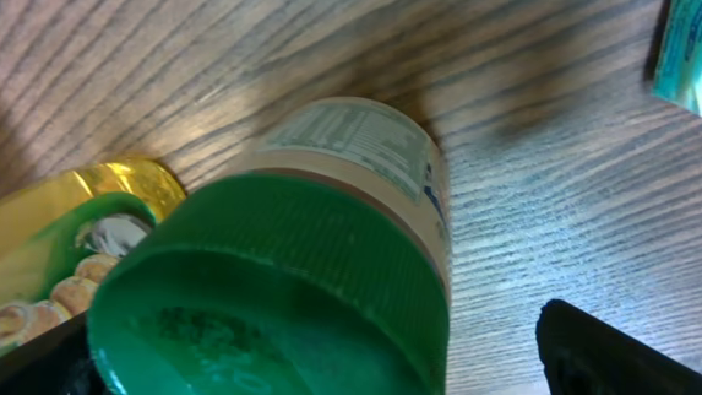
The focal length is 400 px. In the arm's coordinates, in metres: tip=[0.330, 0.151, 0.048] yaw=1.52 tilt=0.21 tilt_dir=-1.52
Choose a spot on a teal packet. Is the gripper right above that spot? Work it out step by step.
Teal packet: pixel (698, 82)
Spot straight below the gripper: (379, 203)
Offset right in the picture ≈ 0.072 m
Offset up in the picture ≈ 0.053 m
Picture right, in the arm's axes = (cos(yaw), sin(yaw)) = (cos(1.52), sin(1.52)) = (0.051, 0.999)
Picture up, in the arm's axes = (-sin(yaw), cos(yaw)) = (-0.999, 0.051)
Move = offset right * picture right + offset up * picture up = 0.072 * (0.051, 0.999) + 0.053 * (-0.999, 0.051) = (-0.049, 0.075) m
Target = tip + move = (0.330, 0.151) + (-0.049, 0.075) = (0.281, 0.226) m
Distance to move = sqrt((-0.049)^2 + 0.075^2) = 0.090 m
Lined up (within 0.02 m)? 0.090 >= 0.02, so no
